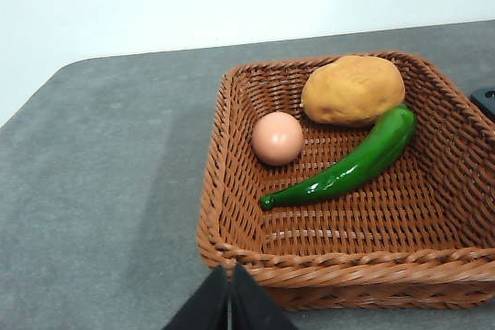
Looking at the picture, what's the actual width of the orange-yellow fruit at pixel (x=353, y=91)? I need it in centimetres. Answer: about 9.0cm
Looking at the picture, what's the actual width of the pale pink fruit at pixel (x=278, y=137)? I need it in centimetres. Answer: about 4.4cm
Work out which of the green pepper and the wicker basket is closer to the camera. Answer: the wicker basket
